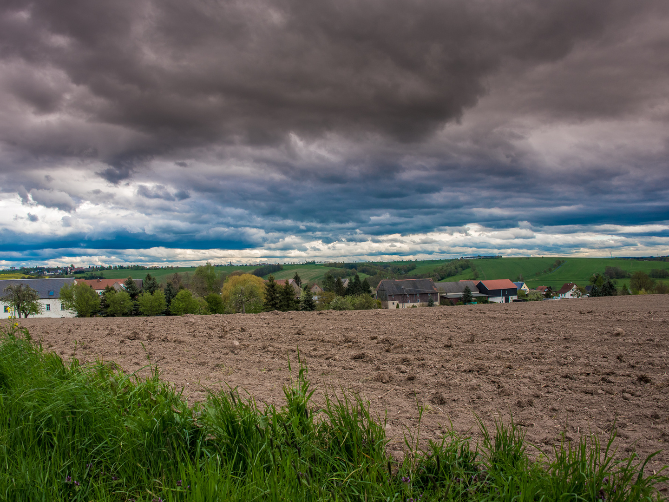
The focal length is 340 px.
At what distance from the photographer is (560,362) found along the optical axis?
4883 mm

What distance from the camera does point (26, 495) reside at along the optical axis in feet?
8.56

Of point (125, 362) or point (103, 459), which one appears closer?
point (103, 459)

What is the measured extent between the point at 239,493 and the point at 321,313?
818 cm

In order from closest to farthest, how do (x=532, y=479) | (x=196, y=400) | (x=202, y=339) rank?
1. (x=532, y=479)
2. (x=196, y=400)
3. (x=202, y=339)

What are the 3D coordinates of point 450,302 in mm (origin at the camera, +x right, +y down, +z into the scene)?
(23442, 10618, 69695)

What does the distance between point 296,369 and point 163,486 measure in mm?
2730

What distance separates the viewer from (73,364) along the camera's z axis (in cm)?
467

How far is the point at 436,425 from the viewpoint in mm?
3328

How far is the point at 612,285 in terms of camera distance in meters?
25.8

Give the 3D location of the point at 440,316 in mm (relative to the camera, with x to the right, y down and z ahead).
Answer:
(2725, 1712, 8879)

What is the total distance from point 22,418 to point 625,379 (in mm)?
6656

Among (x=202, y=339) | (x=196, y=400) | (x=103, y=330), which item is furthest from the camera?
(x=103, y=330)

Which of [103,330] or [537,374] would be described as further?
[103,330]

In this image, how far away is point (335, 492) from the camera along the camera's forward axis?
7.80 feet

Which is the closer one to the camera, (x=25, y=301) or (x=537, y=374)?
(x=537, y=374)

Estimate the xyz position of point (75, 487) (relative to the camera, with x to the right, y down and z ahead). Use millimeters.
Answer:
(-1997, 1830, 2613)

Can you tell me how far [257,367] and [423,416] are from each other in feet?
9.31

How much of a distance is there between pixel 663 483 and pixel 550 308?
8595mm

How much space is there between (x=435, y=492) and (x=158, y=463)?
2.25 metres

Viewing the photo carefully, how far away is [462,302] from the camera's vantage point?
7237 centimetres

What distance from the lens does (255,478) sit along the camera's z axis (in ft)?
8.18

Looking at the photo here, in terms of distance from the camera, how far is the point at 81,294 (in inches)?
1733
